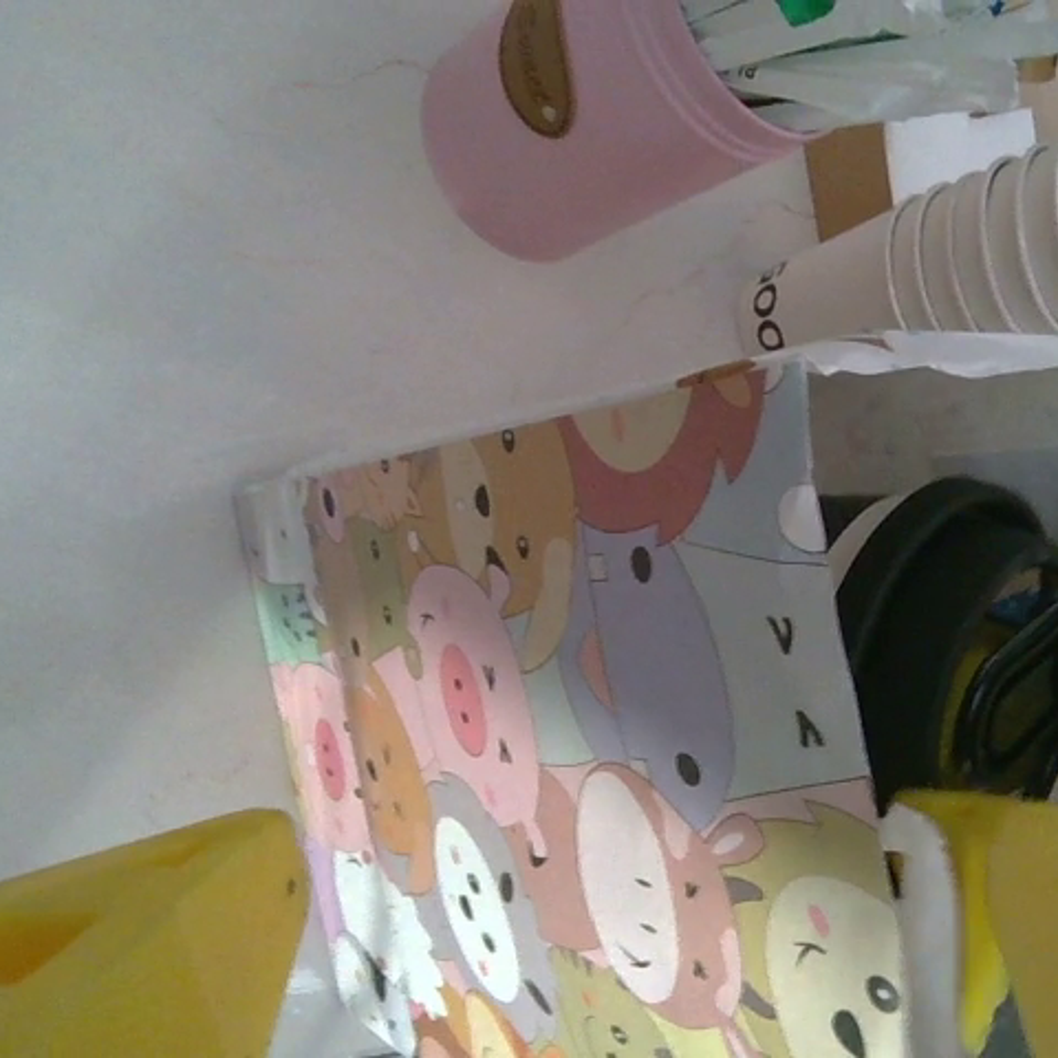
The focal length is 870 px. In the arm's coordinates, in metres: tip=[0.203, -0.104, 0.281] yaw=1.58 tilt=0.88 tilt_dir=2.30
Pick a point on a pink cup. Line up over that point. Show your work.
Pink cup: pixel (554, 170)
Where the gripper would land: (121, 685)
Error right in the image ≈ 0.130 m
Error up in the image ≈ 0.196 m
Image right, in the arm's axes = (cos(yaw), sin(yaw)) = (cos(1.58), sin(1.58)) = (-0.009, 1.000)
Image up, in the arm's axes = (-sin(yaw), cos(yaw)) = (-1.000, -0.009)
Move = error right × image right + error up × image up = 0.130 × (-0.009, 1.000) + 0.196 × (-1.000, -0.009) = (-0.197, 0.128) m
New position = tip + move = (0.203, -0.104) + (-0.197, 0.128) = (0.006, 0.024) m
Distance to move = √((-0.197)² + 0.128²) = 0.235 m
Lined up before the move (within 0.02 m)? 0.235 ≥ 0.02, so no
